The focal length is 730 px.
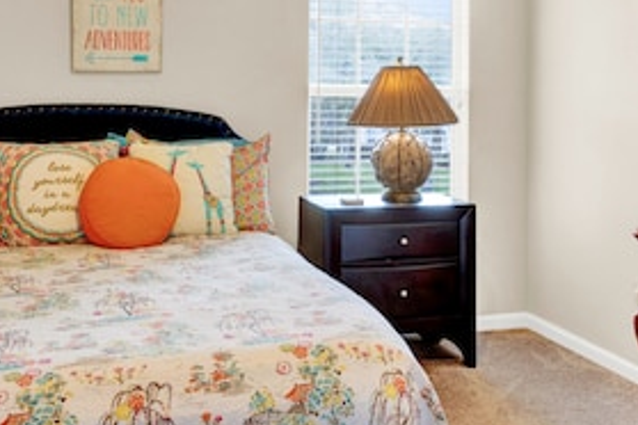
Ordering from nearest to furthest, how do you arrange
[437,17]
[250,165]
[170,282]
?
[170,282] → [250,165] → [437,17]

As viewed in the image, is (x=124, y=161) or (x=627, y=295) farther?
(x=627, y=295)

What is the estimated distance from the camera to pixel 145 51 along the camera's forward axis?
10.9 feet

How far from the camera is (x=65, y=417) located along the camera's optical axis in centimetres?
135

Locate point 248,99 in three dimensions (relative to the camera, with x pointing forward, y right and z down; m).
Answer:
(3.51, -0.35, -0.56)

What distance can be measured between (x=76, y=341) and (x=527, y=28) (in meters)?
3.10

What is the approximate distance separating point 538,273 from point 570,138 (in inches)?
29.7

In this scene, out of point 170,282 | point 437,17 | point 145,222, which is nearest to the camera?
point 170,282

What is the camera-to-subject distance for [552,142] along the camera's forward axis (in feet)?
12.3

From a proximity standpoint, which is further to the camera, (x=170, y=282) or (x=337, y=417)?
(x=170, y=282)

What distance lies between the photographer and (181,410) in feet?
4.62

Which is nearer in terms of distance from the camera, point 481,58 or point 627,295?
point 627,295

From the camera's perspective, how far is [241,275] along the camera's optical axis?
7.05 feet

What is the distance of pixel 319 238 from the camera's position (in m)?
3.26

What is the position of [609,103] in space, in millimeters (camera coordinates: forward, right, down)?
(3314, 1324, -503)

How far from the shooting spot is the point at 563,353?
3.60 metres

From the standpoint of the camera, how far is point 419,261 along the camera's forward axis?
130 inches

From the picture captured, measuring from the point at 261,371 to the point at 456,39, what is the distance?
2.79 m

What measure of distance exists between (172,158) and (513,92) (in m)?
1.95

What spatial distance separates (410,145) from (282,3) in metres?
0.95

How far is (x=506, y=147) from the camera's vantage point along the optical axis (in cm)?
391

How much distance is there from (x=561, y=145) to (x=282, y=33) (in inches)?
59.3

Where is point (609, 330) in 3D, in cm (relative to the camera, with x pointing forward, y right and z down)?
(336, 130, 52)
